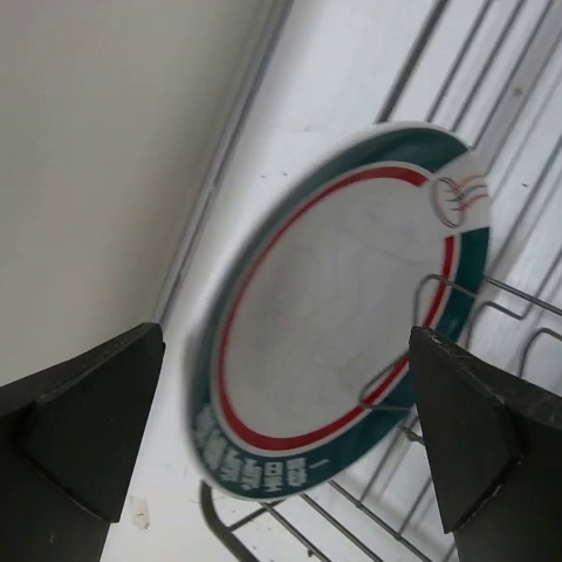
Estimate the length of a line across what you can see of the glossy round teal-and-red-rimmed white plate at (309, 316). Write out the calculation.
True size ≈ 18.2 cm
Opposite edges: (232, 494), (438, 129)
Size in the image = sqrt((438 - 232)^2 + (494 - 129)^2) = 419 px
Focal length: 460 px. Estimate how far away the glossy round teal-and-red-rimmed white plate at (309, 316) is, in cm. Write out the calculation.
Depth = focal length * true size / size in the image = 460 * 18.2 / 419 = 20.0 cm
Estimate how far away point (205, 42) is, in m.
0.38
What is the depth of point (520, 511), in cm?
7.3
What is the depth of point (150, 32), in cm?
34.3
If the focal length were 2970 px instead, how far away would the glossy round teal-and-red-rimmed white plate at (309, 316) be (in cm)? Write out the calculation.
Depth = focal length * true size / size in the image = 2970 * 18.2 / 419 = 129.0 cm
